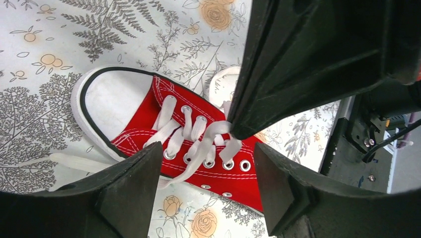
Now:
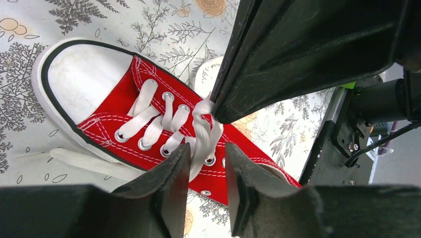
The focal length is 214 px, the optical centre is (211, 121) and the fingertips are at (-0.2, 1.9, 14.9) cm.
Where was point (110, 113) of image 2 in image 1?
[138, 128]
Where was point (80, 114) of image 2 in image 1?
[113, 132]
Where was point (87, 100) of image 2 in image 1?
[118, 119]
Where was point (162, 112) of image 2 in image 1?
[182, 124]
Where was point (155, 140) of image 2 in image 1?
[178, 149]
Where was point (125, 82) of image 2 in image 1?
[148, 100]
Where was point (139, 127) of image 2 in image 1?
[164, 139]
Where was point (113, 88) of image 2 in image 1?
[139, 106]
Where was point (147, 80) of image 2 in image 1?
[167, 96]
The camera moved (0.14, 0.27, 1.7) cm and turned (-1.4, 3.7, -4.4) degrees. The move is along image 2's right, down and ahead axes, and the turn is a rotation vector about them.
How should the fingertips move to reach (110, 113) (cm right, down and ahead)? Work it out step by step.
Same point in image 1: (138, 128)
Lens distortion: small
Without the rotation = (138, 128) rotated by (1.4, -3.7, 4.4) degrees = (122, 117)
Parallax in x = 122 - 110 = 12 px
Pixels from centre = 122 - 211 = -89 px
Depth = (focal length * move right - pixels from centre * move ahead) / parallax = (214 * 0.14 - (-89) * 1.7) / 12 = (29.96 - (-151.3)) / 12 = 181.26 / 12 = 15.1 cm
Right of the camera = (x - centre x) * depth / focal length = (110 - 211) * 15.1 / 214 = -7.1 cm
Down from the camera = (y - centre y) * depth / focal length = (113 - 121) * 15.1 / 214 = -0.6 cm
From the fingertips = (right, down, depth) - fingertips = (-7.1, -0.6, 15.1) - (-0.2, 1.9, 14.9) = (-6.9, -2.5, 0.2) cm
Would closing now pinch that exact spot? no
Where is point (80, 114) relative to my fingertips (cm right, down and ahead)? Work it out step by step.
Same point in image 1: (113, 132)
Lens distortion: small, but the shift is too small to rely on once the turn is undone
Estimated depth ~ 13.9 cm
Right of the camera = (x - centre x) * depth / focal length = (80 - 211) * 13.9 / 214 = -8.5 cm
Down from the camera = (y - centre y) * depth / focal length = (114 - 121) * 13.9 / 214 = -0.5 cm
From the fingertips = (right, down, depth) - fingertips = (-8.5, -0.5, 13.9) - (-0.2, 1.9, 14.9) = (-8.3, -2.4, -1.0) cm
Would closing now pinch that exact spot? no
